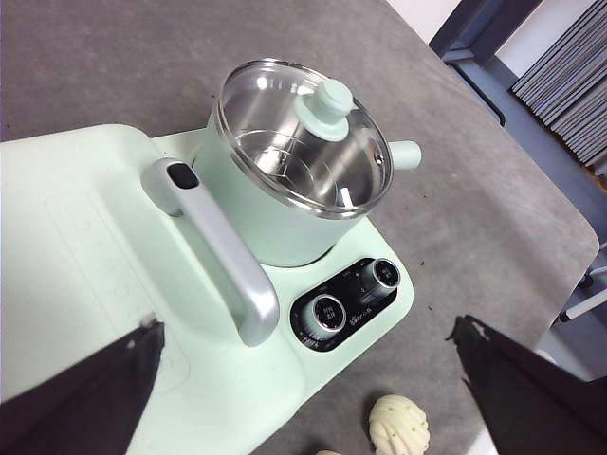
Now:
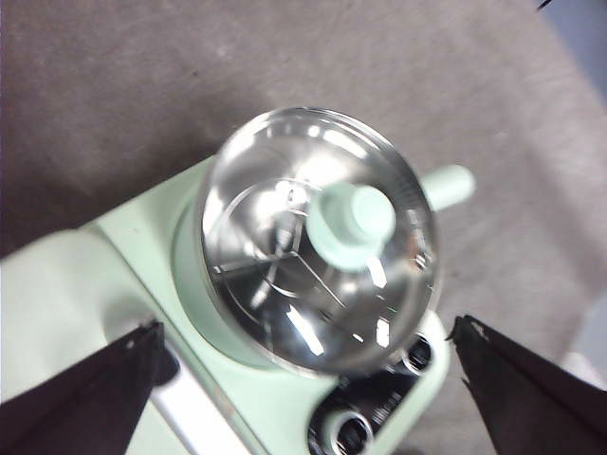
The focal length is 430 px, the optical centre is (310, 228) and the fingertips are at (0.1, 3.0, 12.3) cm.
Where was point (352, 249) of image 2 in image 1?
[328, 125]
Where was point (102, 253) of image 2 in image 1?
[145, 140]
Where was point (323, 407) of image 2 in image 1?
[304, 298]
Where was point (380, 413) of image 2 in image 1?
[355, 319]
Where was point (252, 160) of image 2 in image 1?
[257, 100]
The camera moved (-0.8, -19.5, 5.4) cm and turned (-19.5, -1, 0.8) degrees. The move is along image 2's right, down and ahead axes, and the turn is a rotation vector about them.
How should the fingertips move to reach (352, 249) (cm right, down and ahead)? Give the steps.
Same point in image 1: (328, 125)
Lens distortion: small
With the camera's turn undone = (328, 125) rotated by (19.5, 1, -0.8) degrees = (336, -51)
Shift in y = -51 − 249 = -300 px
Pixels from centre = -51 − 228 = -279 px
Depth = (focal length × move down − pixels from centre × move ahead) ÷ shift = (430 × (-19.5) − (-279) × 5.4) ÷ (-300) = (-8385 − (-1506.6)) ÷ (-300) = -6878.4 ÷ (-300) = 22.9 cm
Right of the camera = (x − centre x) × depth ÷ focal length = (352 − 310) × 22.9 ÷ 430 = 2.2 cm
Down from the camera = (y − centre y) × depth ÷ focal length = (249 − 228) × 22.9 ÷ 430 = 1.1 cm
Offset = (right, down, depth) − fingertips = (2.2, 1.1, 22.9) − (0.1, 3.0, 12.3) = (2.1, -1.9, 10.6) cm
Between the fingers? no
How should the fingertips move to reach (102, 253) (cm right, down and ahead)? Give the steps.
Same point in image 1: (145, 140)
Lens distortion: small
With the camera's turn undone = (145, 140) rotated by (19.5, 1, -0.8) degrees = (128, -27)
Shift in y = -27 − 253 = -280 px
Pixels from centre = -27 − 228 = -255 px
Depth = (focal length × move down − pixels from centre × move ahead) ÷ shift = (430 × (-19.5) − (-255) × 5.4) ÷ (-280) = (-8385 − (-1377)) ÷ (-280) = -7008 ÷ (-280) = 25.0 cm
Right of the camera = (x − centre x) × depth ÷ focal length = (102 − 310) × 25.0 ÷ 430 = -12.1 cm
Down from the camera = (y − centre y) × depth ÷ focal length = (253 − 228) × 25.0 ÷ 430 = 1.5 cm
Offset = (right, down, depth) − fingertips = (-12.1, 1.5, 25.0) − (0.1, 3.0, 12.3) = (-12.2, -1.5, 12.7) cm
Between the fingers? no
